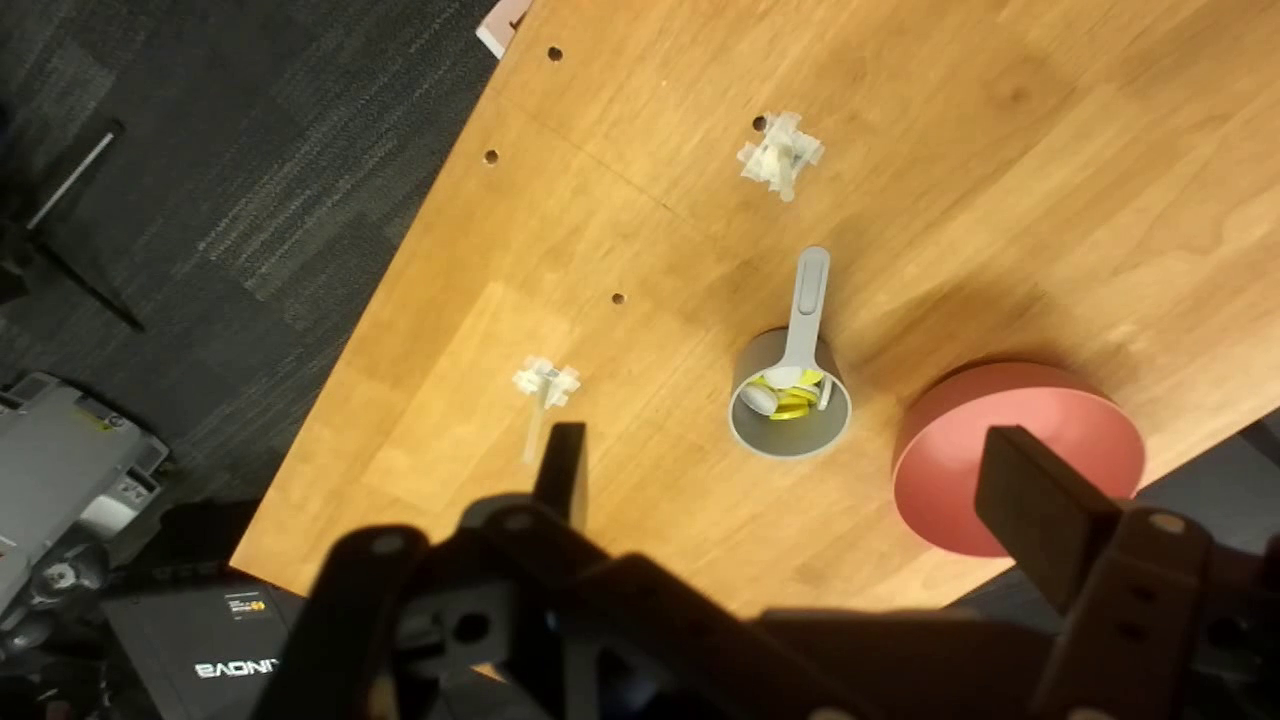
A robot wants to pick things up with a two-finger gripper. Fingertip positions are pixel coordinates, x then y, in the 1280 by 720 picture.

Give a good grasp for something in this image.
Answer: [[1023, 442], [1057, 344]]

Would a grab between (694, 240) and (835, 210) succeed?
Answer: No

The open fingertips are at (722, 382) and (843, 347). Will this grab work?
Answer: Yes

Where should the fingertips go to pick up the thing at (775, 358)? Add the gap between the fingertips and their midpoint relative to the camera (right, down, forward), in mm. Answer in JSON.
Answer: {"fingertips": [[723, 364], [845, 348]], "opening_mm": 90, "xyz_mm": [104, -5, 547]}

